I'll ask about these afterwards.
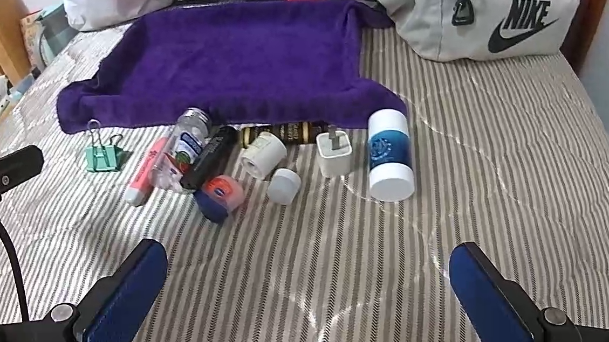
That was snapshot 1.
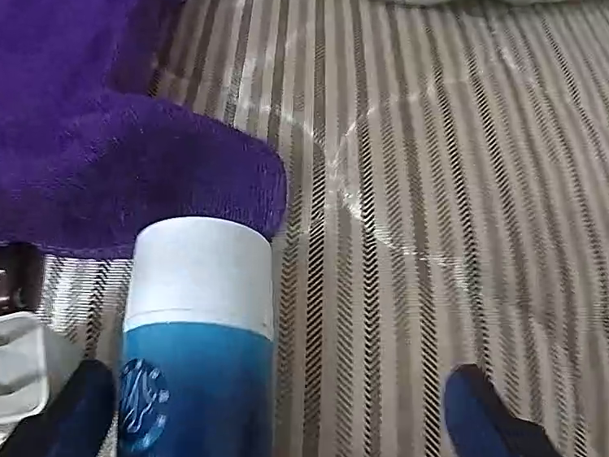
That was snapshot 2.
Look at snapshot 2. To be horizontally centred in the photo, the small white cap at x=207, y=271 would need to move right.
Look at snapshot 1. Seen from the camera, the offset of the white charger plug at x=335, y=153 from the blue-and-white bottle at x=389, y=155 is 0.042 metres left, 0.001 metres up and 0.013 metres forward.
